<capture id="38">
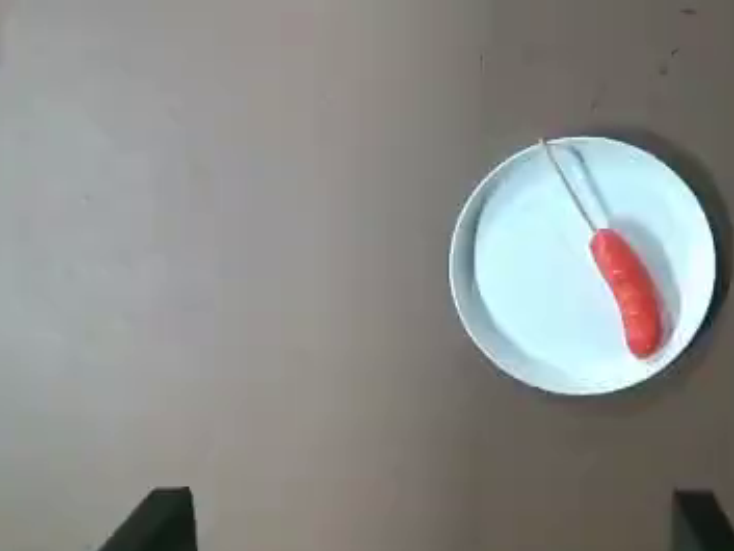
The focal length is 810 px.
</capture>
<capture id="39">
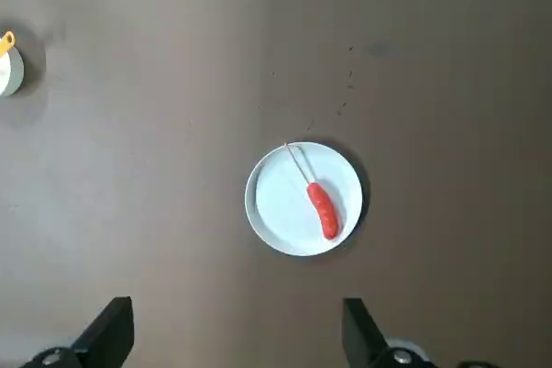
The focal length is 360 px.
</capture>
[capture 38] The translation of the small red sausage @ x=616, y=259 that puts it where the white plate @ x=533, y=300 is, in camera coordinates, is 5.4 cm left, 3.2 cm down and 3.3 cm forward.
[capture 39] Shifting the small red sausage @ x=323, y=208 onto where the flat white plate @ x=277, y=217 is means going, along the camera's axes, 6.9 cm left, 1.6 cm down and 3.2 cm forward.
